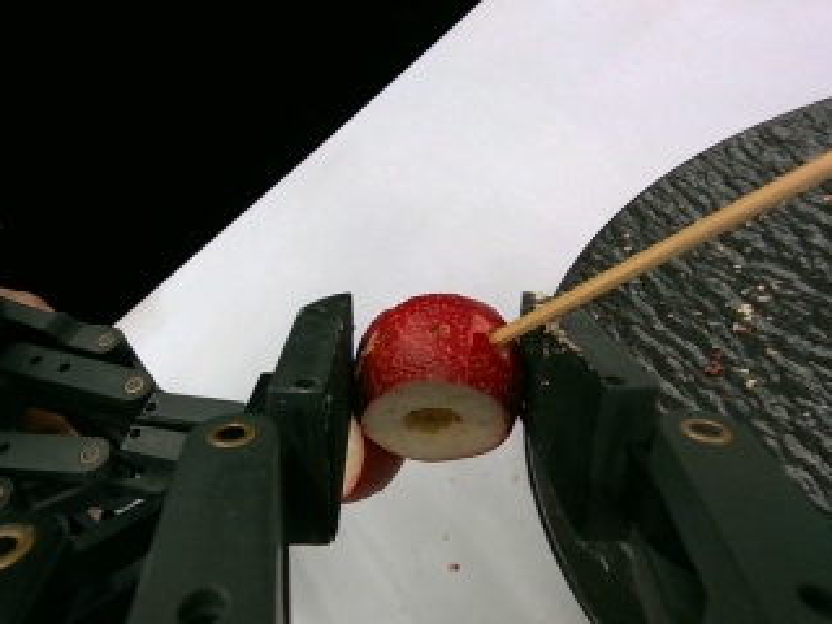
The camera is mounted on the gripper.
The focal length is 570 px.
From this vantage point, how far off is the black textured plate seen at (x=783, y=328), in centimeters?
roughly 16.3 centimeters
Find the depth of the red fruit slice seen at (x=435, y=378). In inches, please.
roughly 3.5 inches
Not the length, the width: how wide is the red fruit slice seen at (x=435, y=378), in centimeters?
roughly 2.7 centimeters
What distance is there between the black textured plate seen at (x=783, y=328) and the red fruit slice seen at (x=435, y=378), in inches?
roughly 5.1 inches
